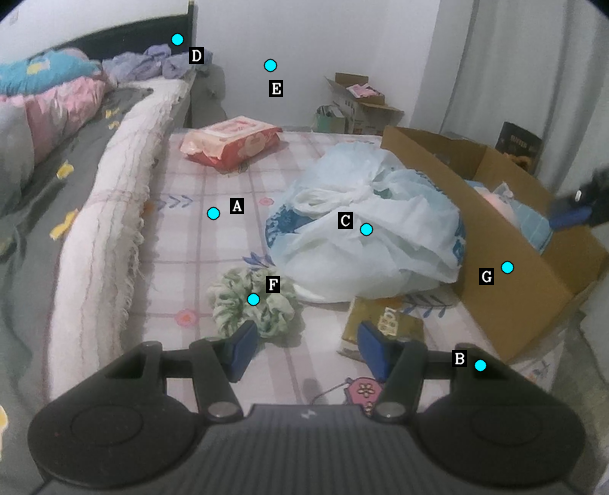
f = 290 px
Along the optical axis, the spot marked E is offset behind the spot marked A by one hundred twenty-six centimetres.
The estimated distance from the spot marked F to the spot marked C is twelve centimetres.
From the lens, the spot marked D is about one hundred thirty centimetres away.
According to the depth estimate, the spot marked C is twenty-six centimetres from the camera.
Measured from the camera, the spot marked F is twenty-four centimetres away.
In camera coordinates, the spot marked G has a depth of twenty-four centimetres.
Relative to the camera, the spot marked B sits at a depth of eight centimetres.
